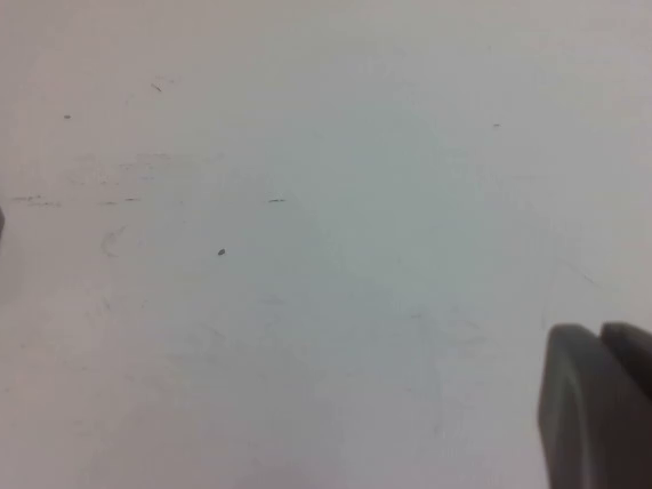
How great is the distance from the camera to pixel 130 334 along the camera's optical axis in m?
0.296

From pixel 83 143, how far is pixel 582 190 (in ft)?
0.917

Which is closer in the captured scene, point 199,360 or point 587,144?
point 199,360

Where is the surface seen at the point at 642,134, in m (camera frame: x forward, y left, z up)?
(0.384, -0.175, 0.061)

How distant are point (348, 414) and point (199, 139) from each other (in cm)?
20.8

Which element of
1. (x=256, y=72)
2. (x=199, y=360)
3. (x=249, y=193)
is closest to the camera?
(x=199, y=360)

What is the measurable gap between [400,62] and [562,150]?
135mm

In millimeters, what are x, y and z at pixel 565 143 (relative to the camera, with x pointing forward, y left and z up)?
(382, -132, 56)

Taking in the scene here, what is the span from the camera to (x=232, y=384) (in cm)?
27.3

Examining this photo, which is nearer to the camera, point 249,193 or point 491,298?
point 491,298

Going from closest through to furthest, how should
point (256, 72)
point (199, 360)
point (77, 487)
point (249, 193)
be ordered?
point (77, 487) < point (199, 360) < point (249, 193) < point (256, 72)

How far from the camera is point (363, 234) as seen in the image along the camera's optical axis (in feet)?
1.101

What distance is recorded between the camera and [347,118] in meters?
0.414

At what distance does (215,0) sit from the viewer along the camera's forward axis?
0.551 meters

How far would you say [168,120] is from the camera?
0.422 meters

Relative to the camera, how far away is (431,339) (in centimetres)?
28.5

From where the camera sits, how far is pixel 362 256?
1.062 feet

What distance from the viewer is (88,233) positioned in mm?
347

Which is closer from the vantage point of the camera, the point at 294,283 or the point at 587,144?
the point at 294,283

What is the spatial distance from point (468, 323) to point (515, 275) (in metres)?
0.037

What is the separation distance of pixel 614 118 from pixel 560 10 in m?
0.145

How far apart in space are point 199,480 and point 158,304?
0.091 meters

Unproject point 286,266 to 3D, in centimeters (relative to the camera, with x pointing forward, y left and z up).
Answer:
(32.1, 1.9, -1.0)
